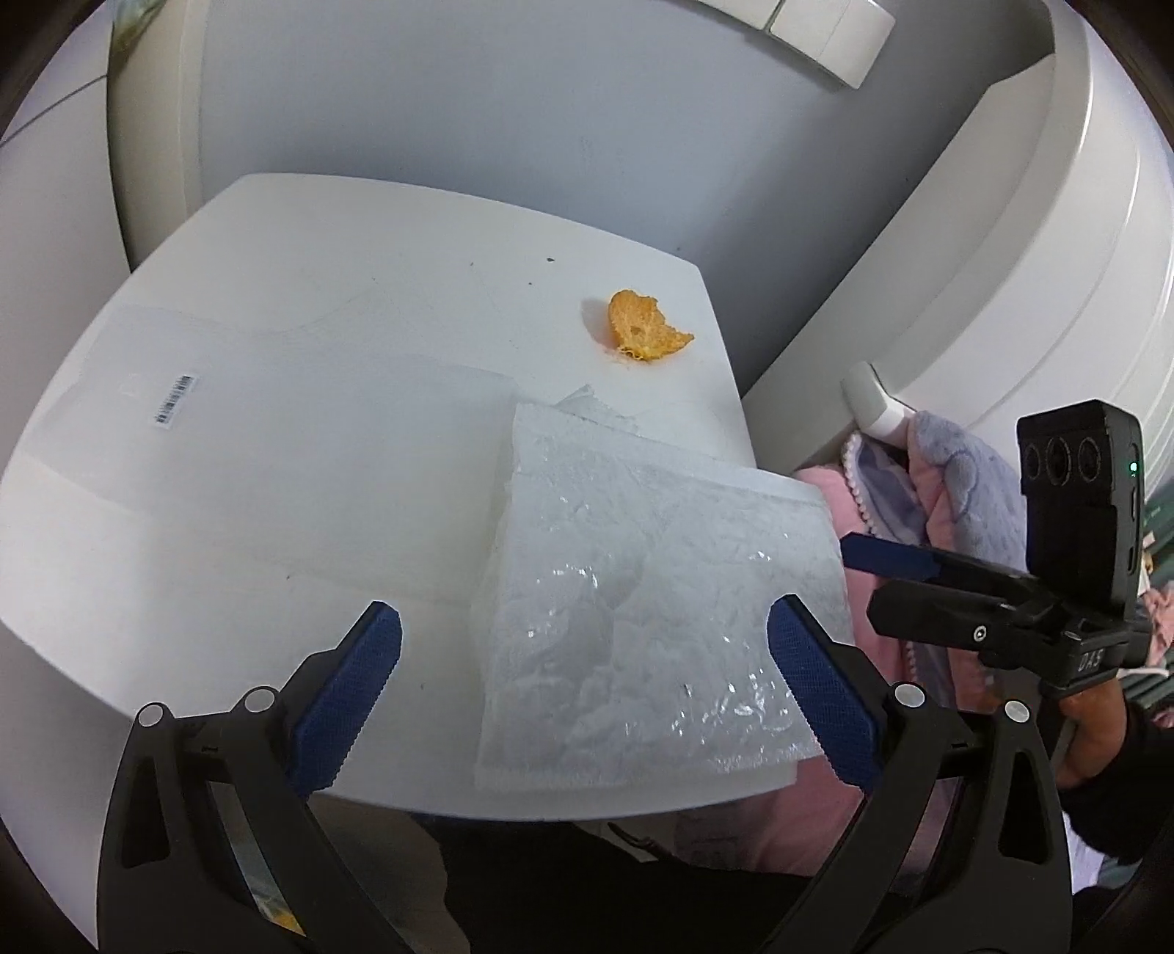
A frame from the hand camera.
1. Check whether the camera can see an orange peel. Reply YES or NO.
YES
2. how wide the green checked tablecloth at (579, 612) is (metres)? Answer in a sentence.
This image doesn't seem to have a green checked tablecloth in it.
